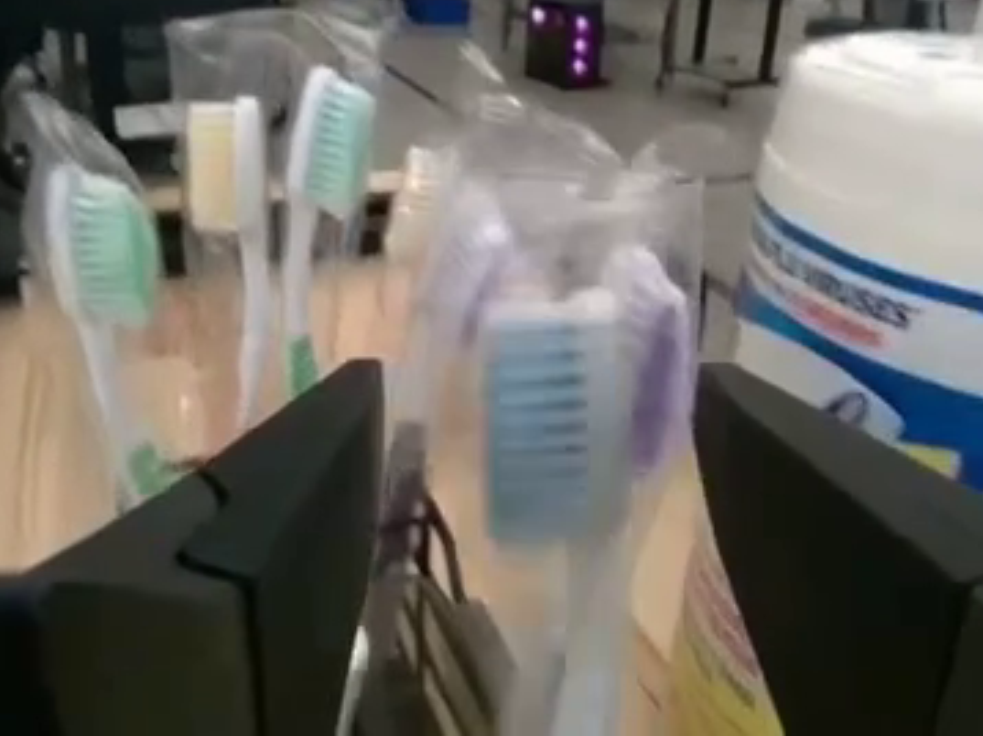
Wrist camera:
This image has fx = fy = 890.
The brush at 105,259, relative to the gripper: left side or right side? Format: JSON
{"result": "left"}
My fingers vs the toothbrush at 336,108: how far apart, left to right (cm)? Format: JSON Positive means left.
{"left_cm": 3.7}
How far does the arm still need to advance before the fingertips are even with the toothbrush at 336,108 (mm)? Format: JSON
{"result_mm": 95}
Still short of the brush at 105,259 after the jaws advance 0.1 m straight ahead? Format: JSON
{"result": false}
